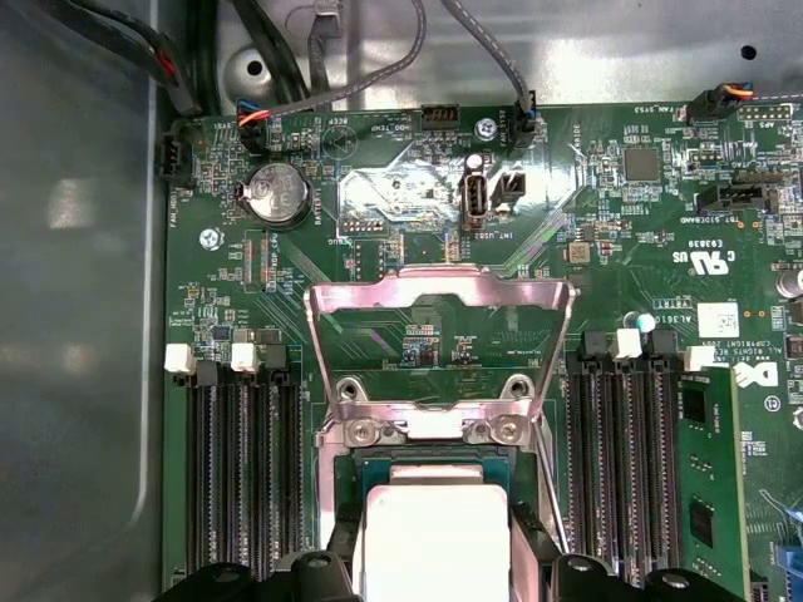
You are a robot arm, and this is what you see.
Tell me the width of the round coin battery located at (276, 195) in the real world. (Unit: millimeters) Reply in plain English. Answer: The real width of the round coin battery located at (276, 195) is roughly 21 millimeters.
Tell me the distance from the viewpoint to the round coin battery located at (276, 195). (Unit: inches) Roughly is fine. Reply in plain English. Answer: The distance between the lens and the round coin battery located at (276, 195) is 6 inches.
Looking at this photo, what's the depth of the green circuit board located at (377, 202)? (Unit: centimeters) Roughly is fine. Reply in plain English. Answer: Along the camera's viewing axis, the green circuit board located at (377, 202) is 17 centimeters out.
